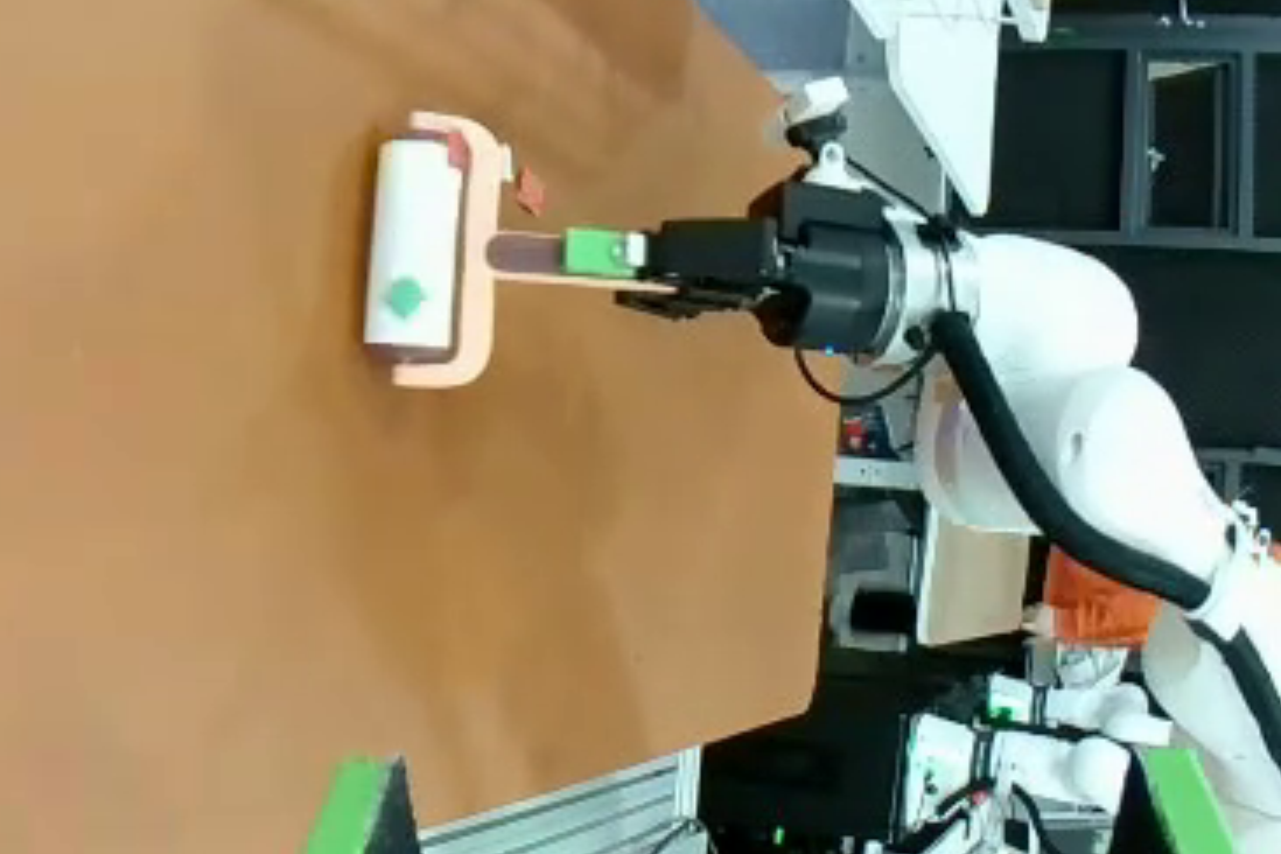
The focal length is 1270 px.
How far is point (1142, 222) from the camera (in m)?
3.363
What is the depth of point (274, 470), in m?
0.541
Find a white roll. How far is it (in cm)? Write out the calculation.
Position in the image: (418, 183)
Endpoints: (407, 351), (424, 138)
Apparent size = √((424 − 407)² + (351 − 138)²) = 214 px
Physical size ≈ 10.4 cm
Distance from the camera = focal length × physical size ÷ apparent size = 1270 × 10.4 ÷ 214 = 61.7 cm
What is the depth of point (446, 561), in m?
0.678
